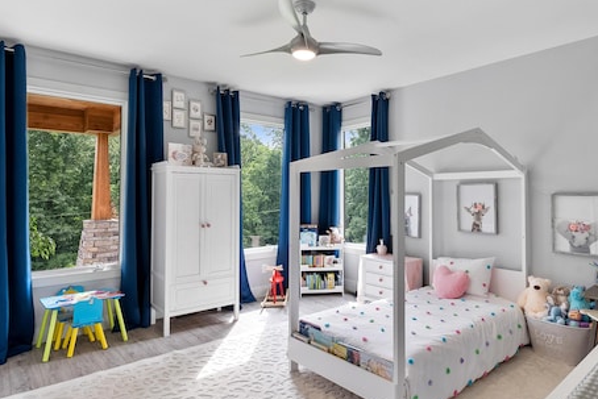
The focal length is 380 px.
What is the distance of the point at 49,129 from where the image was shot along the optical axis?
4270mm

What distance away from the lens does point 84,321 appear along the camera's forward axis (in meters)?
3.57

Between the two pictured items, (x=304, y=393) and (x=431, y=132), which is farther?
(x=431, y=132)

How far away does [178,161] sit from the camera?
14.0 ft

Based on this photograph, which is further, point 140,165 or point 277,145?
point 277,145

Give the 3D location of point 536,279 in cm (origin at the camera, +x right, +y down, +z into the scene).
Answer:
(211, 71, 322)

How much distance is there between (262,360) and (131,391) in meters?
1.00

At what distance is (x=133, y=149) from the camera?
13.9ft

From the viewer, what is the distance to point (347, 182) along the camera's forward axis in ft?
19.0

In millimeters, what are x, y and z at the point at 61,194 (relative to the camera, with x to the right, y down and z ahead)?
(-2444, -52, 4239)

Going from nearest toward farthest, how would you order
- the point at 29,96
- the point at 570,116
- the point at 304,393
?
the point at 304,393, the point at 570,116, the point at 29,96

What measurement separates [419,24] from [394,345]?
95.1 inches

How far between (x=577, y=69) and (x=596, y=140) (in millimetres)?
656

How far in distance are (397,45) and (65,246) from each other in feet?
12.7

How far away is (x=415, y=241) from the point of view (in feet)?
15.2

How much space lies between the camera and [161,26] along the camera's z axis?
128 inches

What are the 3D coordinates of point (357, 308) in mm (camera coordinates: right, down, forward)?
(503, 927, 3211)

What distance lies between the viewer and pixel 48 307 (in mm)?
3512

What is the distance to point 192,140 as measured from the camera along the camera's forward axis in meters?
4.75

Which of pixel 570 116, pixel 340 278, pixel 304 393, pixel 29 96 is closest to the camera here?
pixel 304 393

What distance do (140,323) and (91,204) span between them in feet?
4.58

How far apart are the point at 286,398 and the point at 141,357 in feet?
4.99

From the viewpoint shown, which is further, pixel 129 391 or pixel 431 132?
pixel 431 132
